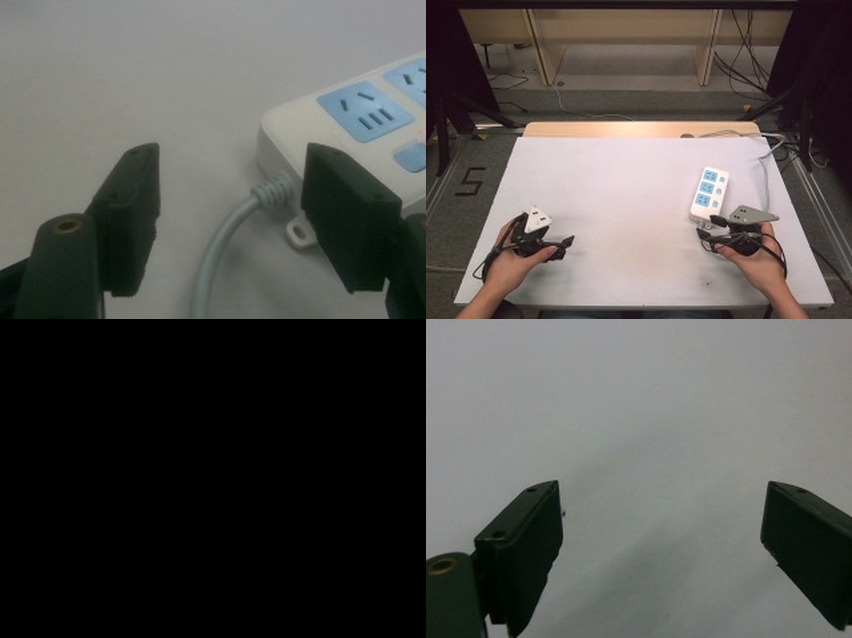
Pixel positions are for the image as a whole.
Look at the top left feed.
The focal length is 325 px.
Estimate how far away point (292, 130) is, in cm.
15.1
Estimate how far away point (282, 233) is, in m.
0.15
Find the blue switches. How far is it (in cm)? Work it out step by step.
Location: (416, 155)
Edge pixels: (411, 145), (423, 169)
Size in the image = √((423 − 411)² + (169 − 145)²) = 27 px
Actual size ≈ 1.1 cm
Depth = focal length × actual size / size in the image = 325 × 1.1 / 27 = 13.2 cm
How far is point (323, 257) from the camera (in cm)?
14.3
